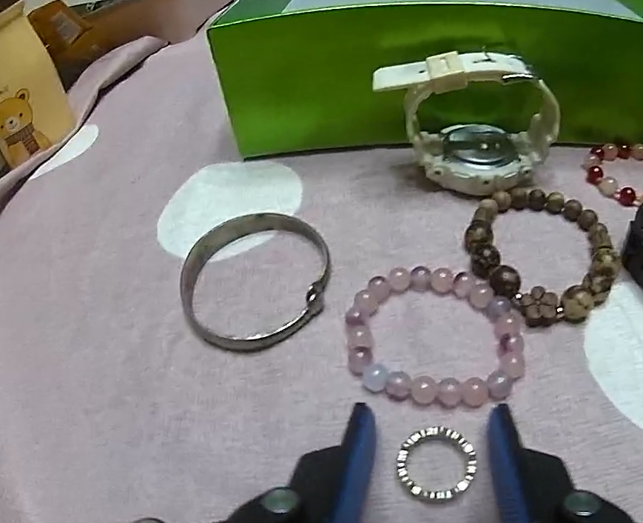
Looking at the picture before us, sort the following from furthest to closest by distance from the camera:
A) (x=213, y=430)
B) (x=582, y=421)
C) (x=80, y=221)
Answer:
(x=80, y=221), (x=213, y=430), (x=582, y=421)

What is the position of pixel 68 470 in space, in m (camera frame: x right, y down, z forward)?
(-0.094, 0.068, 0.131)

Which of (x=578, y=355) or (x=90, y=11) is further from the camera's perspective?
(x=90, y=11)

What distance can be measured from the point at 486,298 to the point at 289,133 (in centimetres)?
12.7

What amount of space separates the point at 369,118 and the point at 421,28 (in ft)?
0.166

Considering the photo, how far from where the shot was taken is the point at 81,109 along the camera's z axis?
0.331 m

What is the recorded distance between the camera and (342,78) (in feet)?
0.634

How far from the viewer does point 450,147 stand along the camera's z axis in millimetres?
185

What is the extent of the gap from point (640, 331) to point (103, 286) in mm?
217

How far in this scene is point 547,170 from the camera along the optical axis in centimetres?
19.2

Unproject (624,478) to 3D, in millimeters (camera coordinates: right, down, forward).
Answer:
(83, 61, 96)

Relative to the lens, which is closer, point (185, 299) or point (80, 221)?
point (185, 299)

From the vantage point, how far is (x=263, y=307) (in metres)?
0.163

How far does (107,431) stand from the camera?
0.139 metres

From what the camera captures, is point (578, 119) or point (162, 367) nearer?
point (162, 367)

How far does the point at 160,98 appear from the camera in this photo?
319mm

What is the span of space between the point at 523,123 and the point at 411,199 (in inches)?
2.70

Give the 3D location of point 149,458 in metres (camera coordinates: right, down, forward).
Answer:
(-0.059, 0.060, 0.130)

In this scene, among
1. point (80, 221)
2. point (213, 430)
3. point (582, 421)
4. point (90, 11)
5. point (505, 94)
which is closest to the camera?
point (582, 421)

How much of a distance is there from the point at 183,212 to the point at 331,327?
0.335 ft

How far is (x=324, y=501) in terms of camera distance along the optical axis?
80mm

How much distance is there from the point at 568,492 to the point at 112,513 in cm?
13.2

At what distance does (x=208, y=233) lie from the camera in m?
0.185
